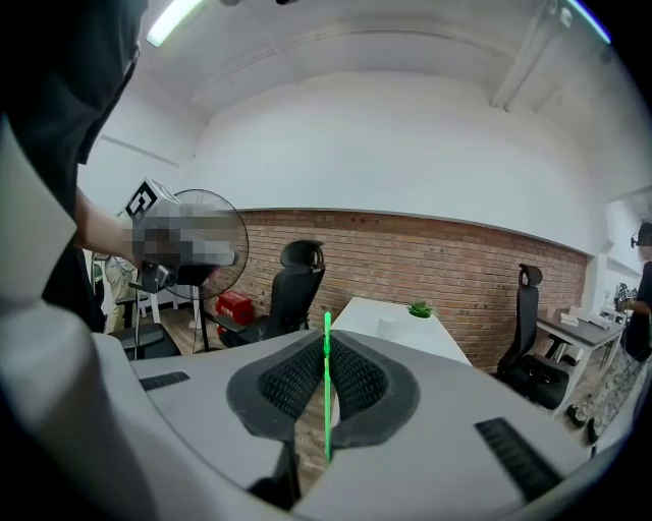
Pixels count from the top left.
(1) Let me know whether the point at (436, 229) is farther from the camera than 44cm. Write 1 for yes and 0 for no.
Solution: 1
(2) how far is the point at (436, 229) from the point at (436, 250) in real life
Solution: They're about 17.0cm apart.
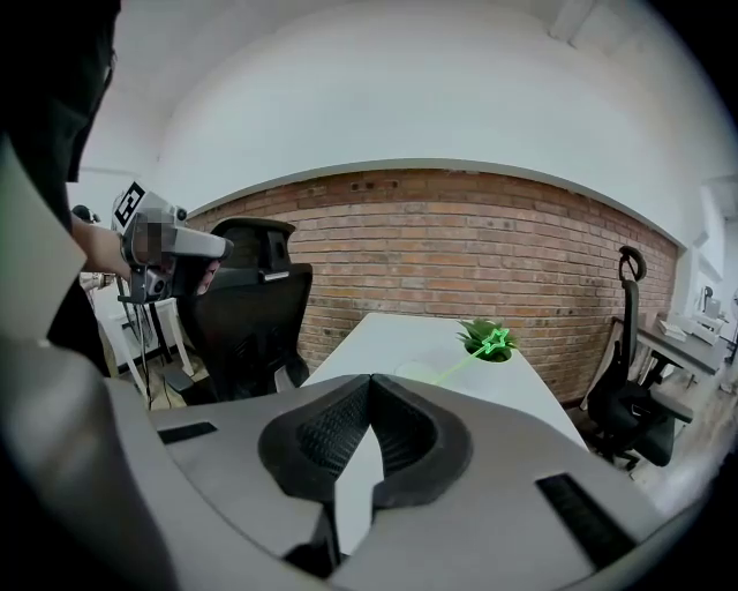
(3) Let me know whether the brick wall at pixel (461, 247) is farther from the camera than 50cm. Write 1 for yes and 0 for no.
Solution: 1
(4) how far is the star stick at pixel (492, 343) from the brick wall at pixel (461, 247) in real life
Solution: They're about 55.9cm apart.
